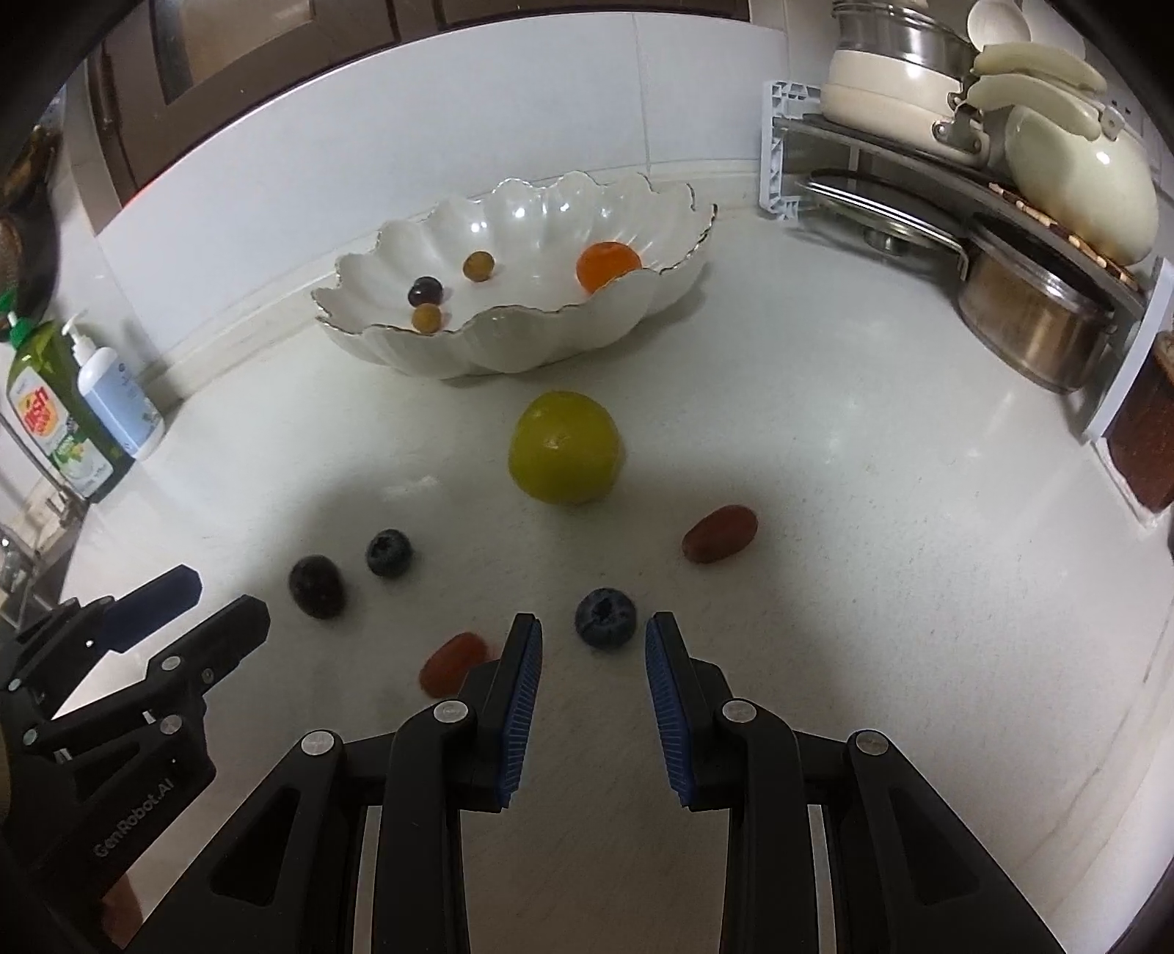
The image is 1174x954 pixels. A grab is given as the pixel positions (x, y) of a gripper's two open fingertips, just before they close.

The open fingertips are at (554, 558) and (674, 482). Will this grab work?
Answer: No

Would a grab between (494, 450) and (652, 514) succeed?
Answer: Yes

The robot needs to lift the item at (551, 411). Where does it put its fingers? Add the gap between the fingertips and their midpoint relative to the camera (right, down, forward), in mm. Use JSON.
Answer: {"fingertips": [[492, 490], [645, 455]], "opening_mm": 69, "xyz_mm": [-11, -14, 197]}

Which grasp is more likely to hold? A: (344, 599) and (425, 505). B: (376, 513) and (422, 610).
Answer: B

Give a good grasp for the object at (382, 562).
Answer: [[369, 602], [418, 517]]

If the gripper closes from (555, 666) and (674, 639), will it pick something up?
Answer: No

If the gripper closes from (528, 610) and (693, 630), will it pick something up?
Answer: Yes

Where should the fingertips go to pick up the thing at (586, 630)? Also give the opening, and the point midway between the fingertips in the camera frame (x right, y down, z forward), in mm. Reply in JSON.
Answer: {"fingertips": [[550, 636], [665, 609]], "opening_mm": 44, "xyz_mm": [5, 44, 165]}

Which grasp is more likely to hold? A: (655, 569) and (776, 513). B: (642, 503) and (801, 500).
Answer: A

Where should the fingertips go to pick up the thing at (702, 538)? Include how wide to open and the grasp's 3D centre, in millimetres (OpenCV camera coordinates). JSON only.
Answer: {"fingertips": [[696, 505], [744, 579]], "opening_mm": 40, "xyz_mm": [51, 15, 180]}

